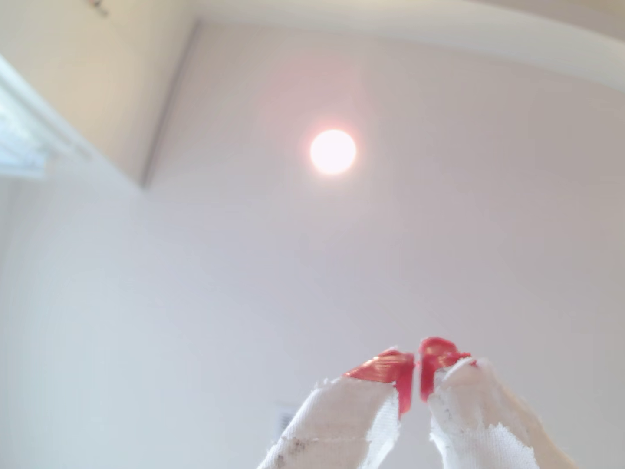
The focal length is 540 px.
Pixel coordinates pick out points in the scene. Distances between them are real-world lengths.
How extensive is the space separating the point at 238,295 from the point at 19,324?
1.729 feet

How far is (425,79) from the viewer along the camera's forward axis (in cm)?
96.3

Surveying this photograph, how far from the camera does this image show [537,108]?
937 mm

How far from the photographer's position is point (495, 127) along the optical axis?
0.937 metres

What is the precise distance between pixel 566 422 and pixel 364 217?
0.533 meters

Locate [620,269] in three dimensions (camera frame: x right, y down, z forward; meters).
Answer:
(0.578, 0.064, 0.873)

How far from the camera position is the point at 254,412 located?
889 millimetres

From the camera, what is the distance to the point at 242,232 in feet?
3.090

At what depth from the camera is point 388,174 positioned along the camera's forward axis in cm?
93.7

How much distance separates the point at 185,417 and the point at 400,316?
1.412 feet

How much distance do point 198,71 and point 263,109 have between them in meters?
0.171

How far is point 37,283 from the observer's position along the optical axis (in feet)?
3.180

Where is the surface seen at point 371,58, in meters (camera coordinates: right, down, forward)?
(0.107, -0.340, 0.979)

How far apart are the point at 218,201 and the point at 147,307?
23.6 cm

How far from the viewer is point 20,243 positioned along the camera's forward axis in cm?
98.9

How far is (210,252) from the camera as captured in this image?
0.941 metres

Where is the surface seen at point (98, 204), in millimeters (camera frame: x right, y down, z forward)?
(-431, -61, 980)

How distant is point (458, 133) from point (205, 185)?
1.548 feet
